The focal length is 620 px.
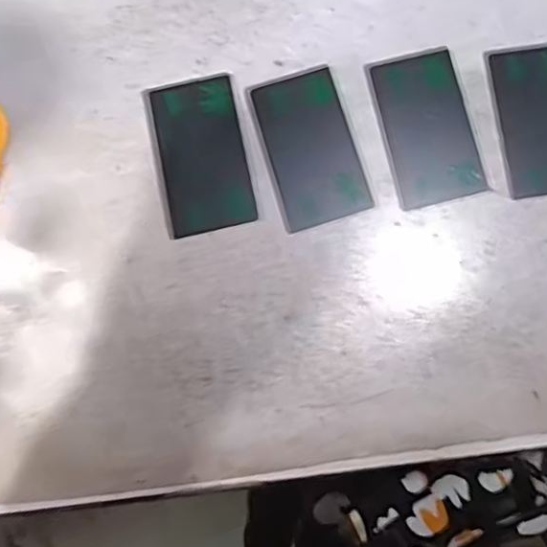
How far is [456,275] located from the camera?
1.038ft

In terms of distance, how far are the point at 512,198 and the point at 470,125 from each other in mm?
47

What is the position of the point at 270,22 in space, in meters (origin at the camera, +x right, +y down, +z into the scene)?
(0.000, -0.144, 0.347)

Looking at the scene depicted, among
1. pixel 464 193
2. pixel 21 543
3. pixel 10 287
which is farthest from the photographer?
pixel 21 543

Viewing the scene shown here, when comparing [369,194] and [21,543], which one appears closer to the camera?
[369,194]

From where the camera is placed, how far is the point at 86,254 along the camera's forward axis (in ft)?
1.16

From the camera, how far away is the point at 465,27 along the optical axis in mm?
329

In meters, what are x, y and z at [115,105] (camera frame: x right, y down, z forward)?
(-0.084, -0.094, 0.356)

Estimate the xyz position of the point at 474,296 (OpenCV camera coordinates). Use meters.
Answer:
(0.107, 0.012, 0.314)

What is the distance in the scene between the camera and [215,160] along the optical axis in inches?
13.59

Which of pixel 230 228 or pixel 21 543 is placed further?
pixel 21 543

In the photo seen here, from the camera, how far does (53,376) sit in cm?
34.8

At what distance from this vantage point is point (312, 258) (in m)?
0.33

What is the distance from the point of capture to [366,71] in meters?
0.34

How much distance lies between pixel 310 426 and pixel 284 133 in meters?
0.16

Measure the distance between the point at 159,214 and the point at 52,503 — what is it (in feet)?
0.50

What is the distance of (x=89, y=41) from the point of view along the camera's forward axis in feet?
1.19

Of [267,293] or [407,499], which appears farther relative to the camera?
[407,499]

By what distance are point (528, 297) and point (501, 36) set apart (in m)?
0.15

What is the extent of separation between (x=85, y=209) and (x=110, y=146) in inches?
1.45

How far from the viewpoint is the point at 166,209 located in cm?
34.7

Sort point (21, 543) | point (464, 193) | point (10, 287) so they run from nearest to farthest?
point (464, 193), point (10, 287), point (21, 543)

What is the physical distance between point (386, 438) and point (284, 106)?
0.18m
